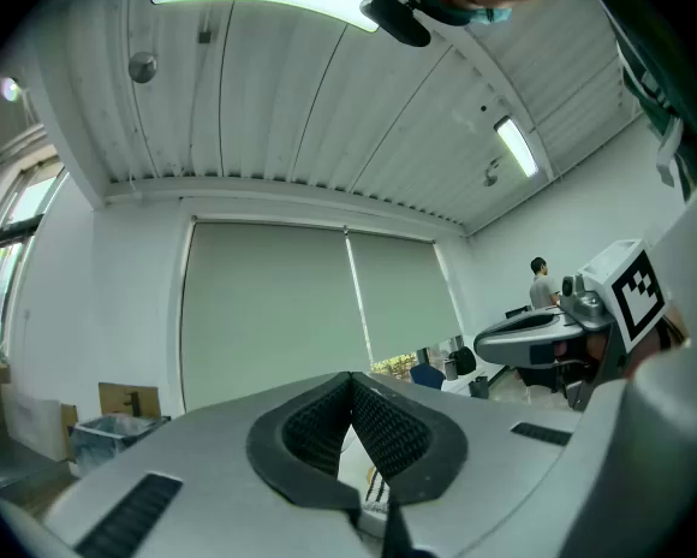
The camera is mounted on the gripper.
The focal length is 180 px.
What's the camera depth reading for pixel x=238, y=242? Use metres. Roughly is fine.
Close to 1.6 m.
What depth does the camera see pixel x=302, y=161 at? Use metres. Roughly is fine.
It's about 1.6 m away.
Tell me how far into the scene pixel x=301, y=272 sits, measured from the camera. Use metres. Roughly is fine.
Close to 1.8 m.
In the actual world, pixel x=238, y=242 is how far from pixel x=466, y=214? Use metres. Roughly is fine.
About 3.7 m.
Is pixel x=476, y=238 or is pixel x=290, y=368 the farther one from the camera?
Farther: pixel x=476, y=238
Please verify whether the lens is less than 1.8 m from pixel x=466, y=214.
No.
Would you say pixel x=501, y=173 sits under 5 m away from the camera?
Yes.
